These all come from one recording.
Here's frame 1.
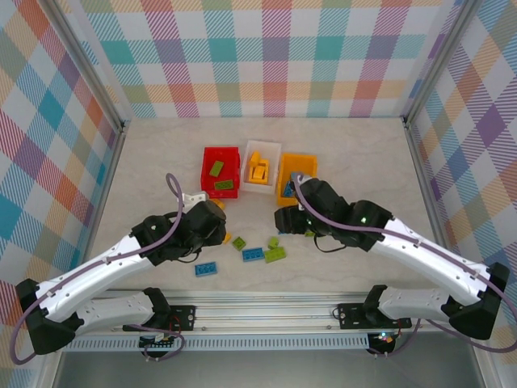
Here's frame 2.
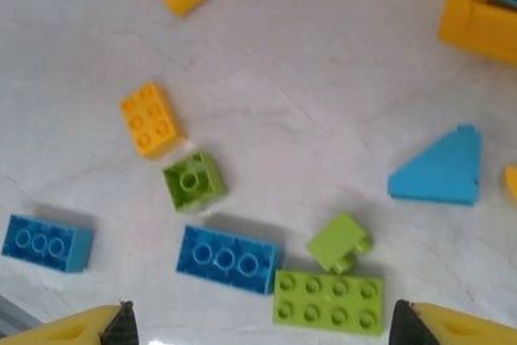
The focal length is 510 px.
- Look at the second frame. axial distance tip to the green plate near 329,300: 15.4 cm.
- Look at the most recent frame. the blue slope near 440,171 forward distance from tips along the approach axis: 17.3 cm.
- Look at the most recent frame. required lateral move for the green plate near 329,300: Right.
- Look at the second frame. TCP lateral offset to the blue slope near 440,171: 10.0 cm right.
